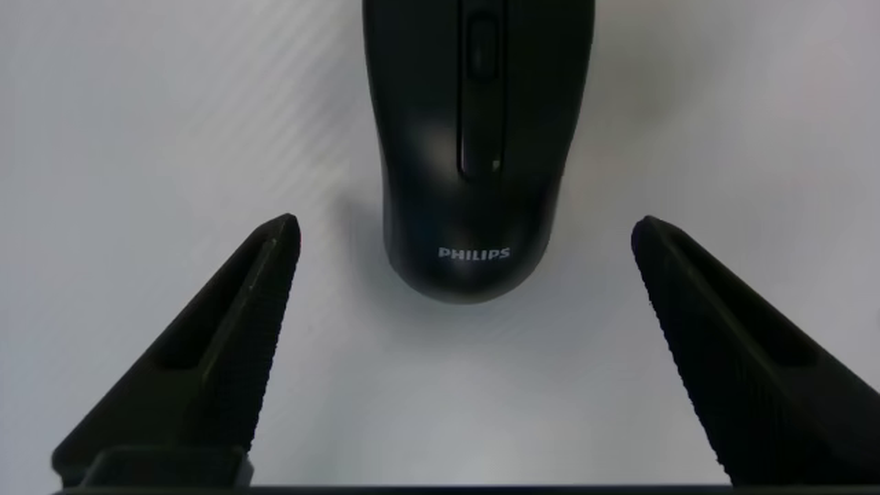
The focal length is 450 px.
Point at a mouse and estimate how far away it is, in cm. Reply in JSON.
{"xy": [477, 62], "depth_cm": 10.8}
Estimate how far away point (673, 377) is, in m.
0.199
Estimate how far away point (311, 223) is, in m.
0.161
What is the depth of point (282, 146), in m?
0.148
